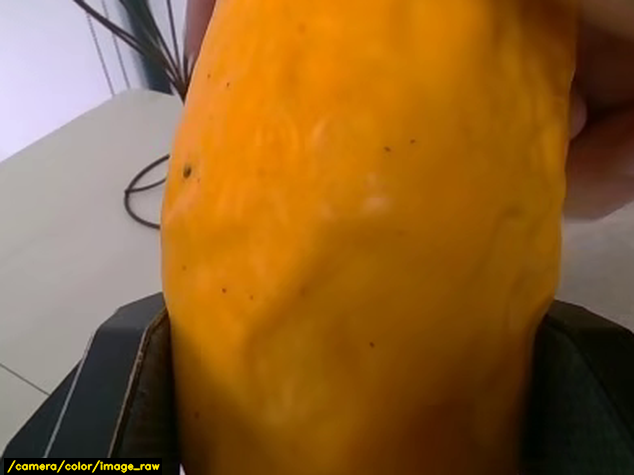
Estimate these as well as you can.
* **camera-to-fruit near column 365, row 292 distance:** 6.5 cm
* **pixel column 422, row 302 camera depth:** 6.6 cm
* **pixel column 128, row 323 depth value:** 7.7 cm
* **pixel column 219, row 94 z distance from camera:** 7.4 cm
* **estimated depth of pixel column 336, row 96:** 6.7 cm
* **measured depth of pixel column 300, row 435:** 6.6 cm
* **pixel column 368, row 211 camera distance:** 6.5 cm
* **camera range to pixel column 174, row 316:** 7.5 cm
